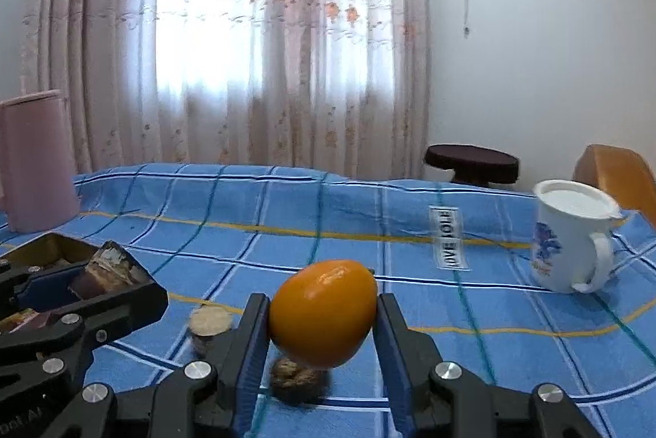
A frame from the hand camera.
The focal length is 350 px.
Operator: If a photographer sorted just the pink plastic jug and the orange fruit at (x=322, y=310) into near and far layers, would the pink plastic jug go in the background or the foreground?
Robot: The background.
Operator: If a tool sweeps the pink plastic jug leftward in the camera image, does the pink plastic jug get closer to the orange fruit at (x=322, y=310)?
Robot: No.
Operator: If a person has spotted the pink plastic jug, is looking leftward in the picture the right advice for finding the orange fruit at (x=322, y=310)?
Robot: No.
